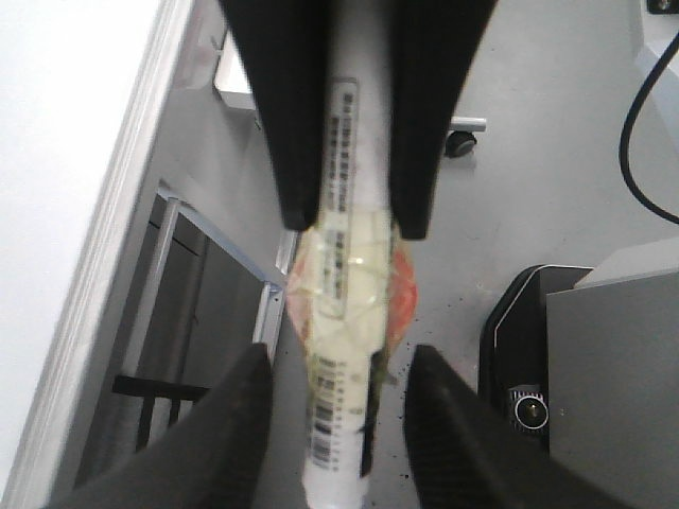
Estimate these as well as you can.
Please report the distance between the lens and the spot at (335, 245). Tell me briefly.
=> Somewhere near 0.094 metres.
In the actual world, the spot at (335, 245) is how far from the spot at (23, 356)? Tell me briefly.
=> 0.211 metres
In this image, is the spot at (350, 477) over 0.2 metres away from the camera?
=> Nope
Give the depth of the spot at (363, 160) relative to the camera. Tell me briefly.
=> It's 0.090 metres away.
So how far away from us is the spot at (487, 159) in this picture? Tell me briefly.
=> That's 1.154 metres.
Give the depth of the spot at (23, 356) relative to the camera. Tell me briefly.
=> 0.240 metres, roughly.
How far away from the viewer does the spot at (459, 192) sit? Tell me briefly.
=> Maybe 1.135 metres.
